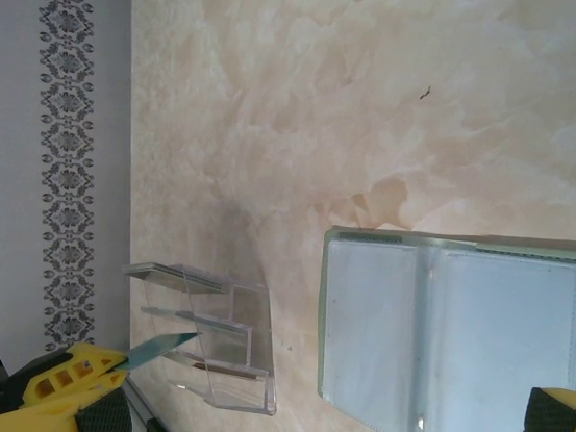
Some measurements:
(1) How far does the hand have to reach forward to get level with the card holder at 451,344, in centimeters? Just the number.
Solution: 7.5
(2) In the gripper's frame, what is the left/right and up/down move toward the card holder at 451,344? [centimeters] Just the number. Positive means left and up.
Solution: (-5.4, -4.1)
